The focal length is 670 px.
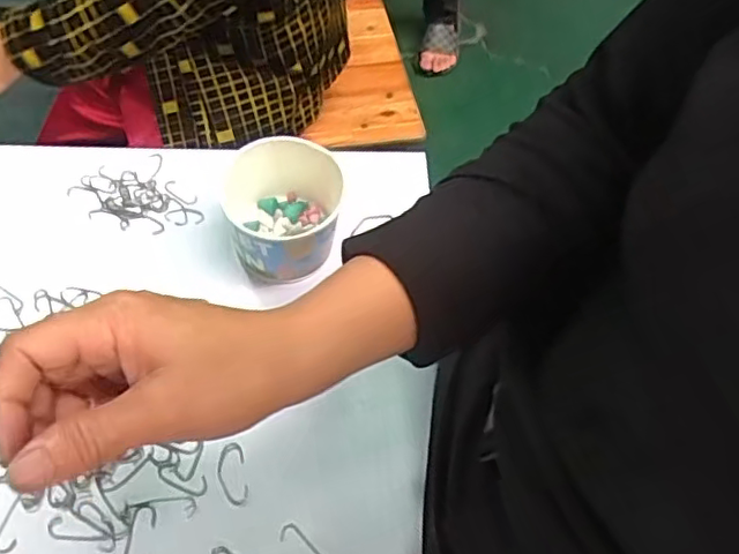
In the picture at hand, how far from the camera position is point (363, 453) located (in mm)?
450

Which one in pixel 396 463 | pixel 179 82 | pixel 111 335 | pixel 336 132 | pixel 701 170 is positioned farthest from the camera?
pixel 336 132

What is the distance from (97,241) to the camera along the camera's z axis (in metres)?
0.53

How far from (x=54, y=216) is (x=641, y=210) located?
0.47m

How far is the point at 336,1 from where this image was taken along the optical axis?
69.9 cm

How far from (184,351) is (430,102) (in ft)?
5.47

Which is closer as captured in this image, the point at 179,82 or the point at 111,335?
the point at 111,335

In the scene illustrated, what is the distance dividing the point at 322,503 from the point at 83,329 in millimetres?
249

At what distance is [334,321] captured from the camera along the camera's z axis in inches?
10.86

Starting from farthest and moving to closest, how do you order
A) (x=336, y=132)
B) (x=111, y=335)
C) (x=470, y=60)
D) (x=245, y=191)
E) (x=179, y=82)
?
(x=470, y=60) → (x=336, y=132) → (x=179, y=82) → (x=245, y=191) → (x=111, y=335)

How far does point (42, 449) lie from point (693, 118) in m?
0.23

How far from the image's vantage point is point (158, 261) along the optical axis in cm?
52.7

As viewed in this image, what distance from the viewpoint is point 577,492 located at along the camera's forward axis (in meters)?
0.30

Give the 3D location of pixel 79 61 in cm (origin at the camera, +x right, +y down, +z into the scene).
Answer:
(-25.6, -18.9, 54.7)

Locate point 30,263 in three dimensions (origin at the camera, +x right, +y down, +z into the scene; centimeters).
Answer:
(-27.2, -1.0, 50.8)

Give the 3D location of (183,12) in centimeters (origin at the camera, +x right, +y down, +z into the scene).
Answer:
(-15.5, -22.0, 52.3)

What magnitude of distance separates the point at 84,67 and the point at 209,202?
0.17 meters

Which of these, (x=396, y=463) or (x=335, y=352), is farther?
(x=396, y=463)

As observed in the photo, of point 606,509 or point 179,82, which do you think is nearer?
point 606,509

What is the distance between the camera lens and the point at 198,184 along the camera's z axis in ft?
1.82

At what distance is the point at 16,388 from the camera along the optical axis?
233 mm

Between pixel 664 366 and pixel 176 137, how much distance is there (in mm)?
556

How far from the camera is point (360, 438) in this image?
0.45 meters
